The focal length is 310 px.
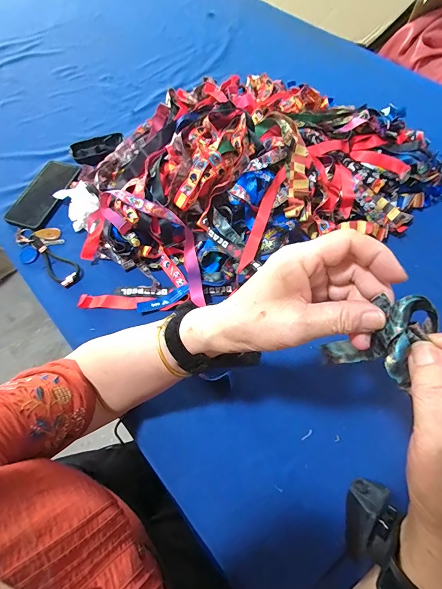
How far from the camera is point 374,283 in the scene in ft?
0.749

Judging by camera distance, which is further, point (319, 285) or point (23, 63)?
point (23, 63)

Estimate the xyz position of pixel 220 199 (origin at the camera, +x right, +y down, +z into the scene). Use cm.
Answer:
(0.0, -16.6, 53.9)

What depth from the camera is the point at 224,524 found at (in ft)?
1.198

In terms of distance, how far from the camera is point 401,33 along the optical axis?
1.182 metres

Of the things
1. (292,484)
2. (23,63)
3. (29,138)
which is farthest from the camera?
(23,63)

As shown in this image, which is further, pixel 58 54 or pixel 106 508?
pixel 58 54

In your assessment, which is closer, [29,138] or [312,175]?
[312,175]

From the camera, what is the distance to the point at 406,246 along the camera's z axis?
0.536 m

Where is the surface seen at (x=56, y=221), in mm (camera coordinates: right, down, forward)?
(-307, -137, 577)

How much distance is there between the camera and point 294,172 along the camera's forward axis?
50.5cm

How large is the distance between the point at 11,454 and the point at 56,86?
867 mm

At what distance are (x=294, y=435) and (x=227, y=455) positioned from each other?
9.0cm

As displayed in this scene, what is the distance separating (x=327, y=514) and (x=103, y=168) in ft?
2.027

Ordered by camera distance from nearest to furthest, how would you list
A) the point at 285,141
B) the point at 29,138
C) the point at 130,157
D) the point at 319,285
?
1. the point at 319,285
2. the point at 285,141
3. the point at 130,157
4. the point at 29,138

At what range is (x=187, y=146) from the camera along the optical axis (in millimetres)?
528

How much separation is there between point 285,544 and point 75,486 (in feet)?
0.789

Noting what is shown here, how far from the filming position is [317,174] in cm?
52.3

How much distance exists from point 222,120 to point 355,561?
2.053ft

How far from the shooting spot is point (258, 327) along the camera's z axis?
22.4cm

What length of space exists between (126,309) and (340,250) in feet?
1.195

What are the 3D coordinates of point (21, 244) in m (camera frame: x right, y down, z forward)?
(-0.358, -0.089, 0.553)

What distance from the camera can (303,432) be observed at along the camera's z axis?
0.403 metres
